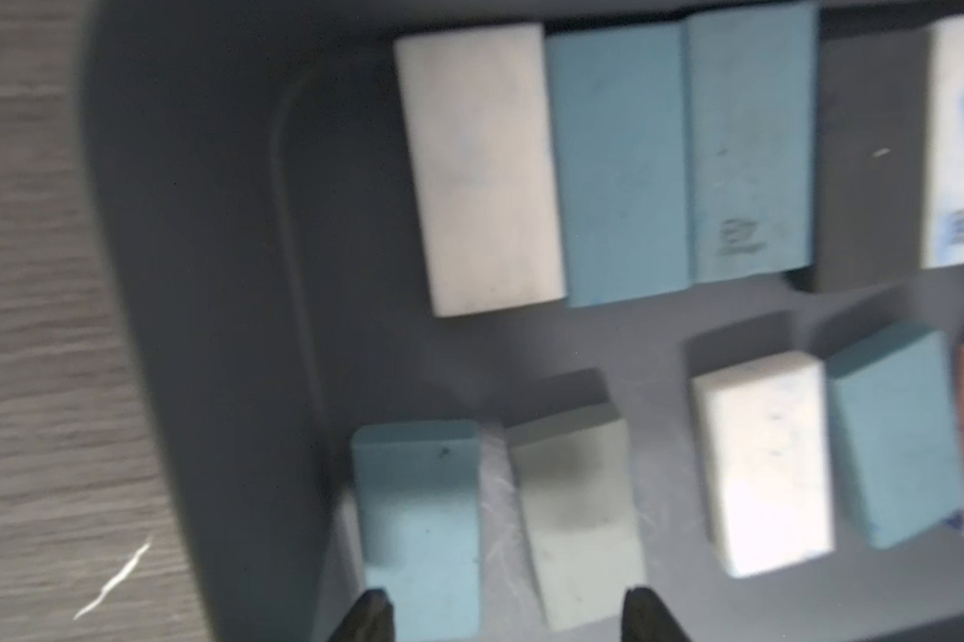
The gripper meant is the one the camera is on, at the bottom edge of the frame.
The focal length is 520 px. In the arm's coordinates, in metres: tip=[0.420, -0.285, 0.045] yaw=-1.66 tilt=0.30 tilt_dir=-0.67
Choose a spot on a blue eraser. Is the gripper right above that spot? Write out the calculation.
Blue eraser: pixel (418, 526)
Spot straight below the gripper: (486, 568)
Error right in the image ~ -0.014 m
Error up in the image ~ 0.011 m
Image right, in the arm's axes = (cos(yaw), sin(yaw)) = (cos(-1.66), sin(-1.66)) = (-0.089, -0.996)
Image up, in the arm's axes = (-sin(yaw), cos(yaw)) = (0.996, -0.089)
Move = error right * image right + error up * image up = -0.014 * (-0.089, -0.996) + 0.011 * (0.996, -0.089) = (0.012, 0.013) m
Goal = tip + move = (0.420, -0.285) + (0.012, 0.013) = (0.432, -0.272) m
Distance to move = sqrt(0.012**2 + 0.013**2) = 0.018 m
Lined up (within 0.02 m)? 0.018 < 0.02, so yes
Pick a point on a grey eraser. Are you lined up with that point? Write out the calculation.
Grey eraser: pixel (578, 518)
Spot straight below the gripper: (486, 568)
Error right in the image ~ 0.020 m
Error up in the image ~ 0.008 m
Image right, in the arm's axes = (cos(yaw), sin(yaw)) = (cos(-1.66), sin(-1.66)) = (-0.089, -0.996)
Image up, in the arm's axes = (-sin(yaw), cos(yaw)) = (0.996, -0.089)
Move = error right * image right + error up * image up = 0.020 * (-0.089, -0.996) + 0.008 * (0.996, -0.089) = (0.006, -0.021) m
Goal = tip + move = (0.420, -0.285) + (0.006, -0.021) = (0.426, -0.306) m
Distance to move = sqrt(0.006**2 + (-0.021)**2) = 0.022 m
Lined up (within 0.02 m)? 0.022 >= 0.02, so no
